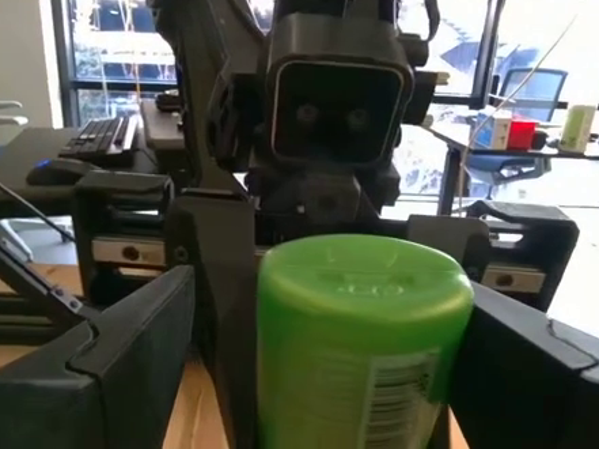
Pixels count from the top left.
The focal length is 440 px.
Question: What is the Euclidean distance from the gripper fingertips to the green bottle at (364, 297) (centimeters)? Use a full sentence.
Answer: Measured at the fingertips, my distance to the green bottle at (364, 297) is 3.8 cm.

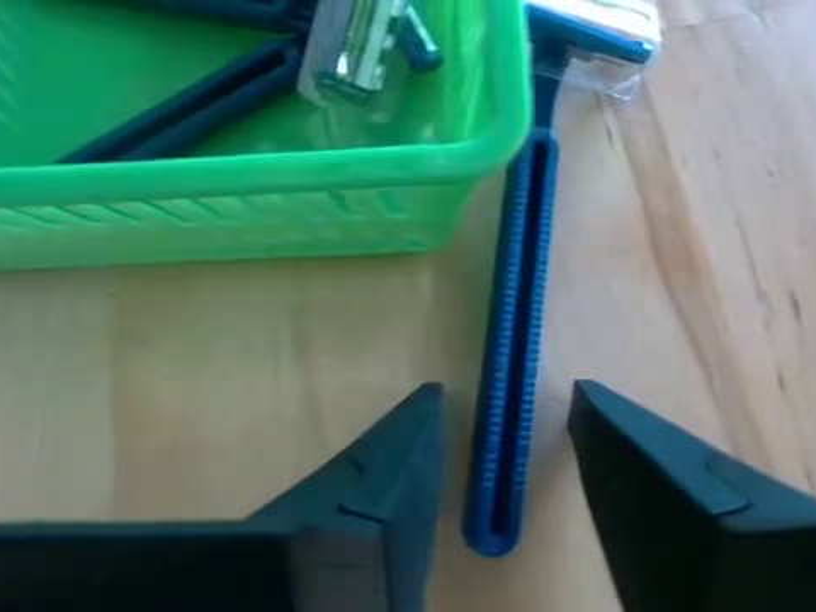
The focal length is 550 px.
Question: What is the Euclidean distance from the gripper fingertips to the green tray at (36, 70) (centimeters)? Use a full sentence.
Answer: Measured at the fingertips, my distance to the green tray at (36, 70) is 13.8 cm.

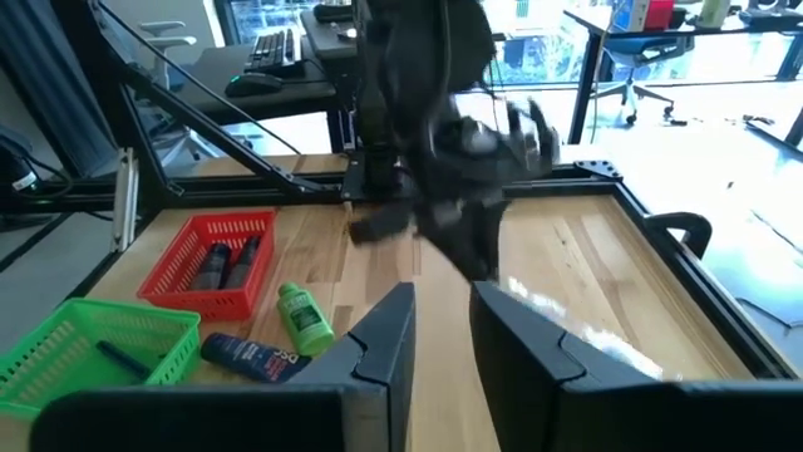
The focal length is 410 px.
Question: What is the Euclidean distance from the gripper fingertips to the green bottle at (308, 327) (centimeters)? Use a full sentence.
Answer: Measured at the fingertips, my distance to the green bottle at (308, 327) is 33.5 cm.

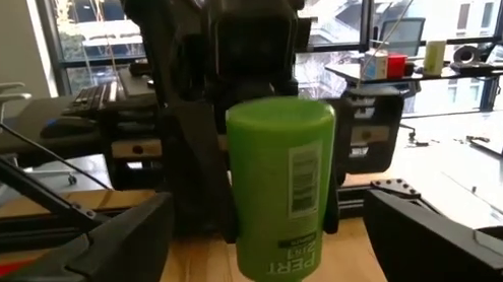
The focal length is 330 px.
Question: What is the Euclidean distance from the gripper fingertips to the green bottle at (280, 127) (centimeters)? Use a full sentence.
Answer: Measured at the fingertips, my distance to the green bottle at (280, 127) is 2.5 cm.

